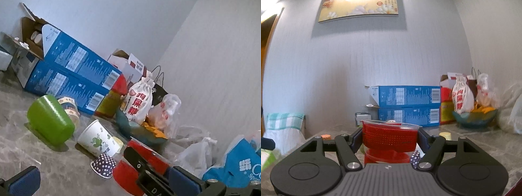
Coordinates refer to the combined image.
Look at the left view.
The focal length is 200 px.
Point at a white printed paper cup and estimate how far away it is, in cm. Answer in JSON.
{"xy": [99, 139], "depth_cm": 41.1}
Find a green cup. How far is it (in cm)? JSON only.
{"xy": [50, 120], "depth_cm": 35.5}
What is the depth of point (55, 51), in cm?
53.6
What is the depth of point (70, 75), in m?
0.615
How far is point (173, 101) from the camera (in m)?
0.732
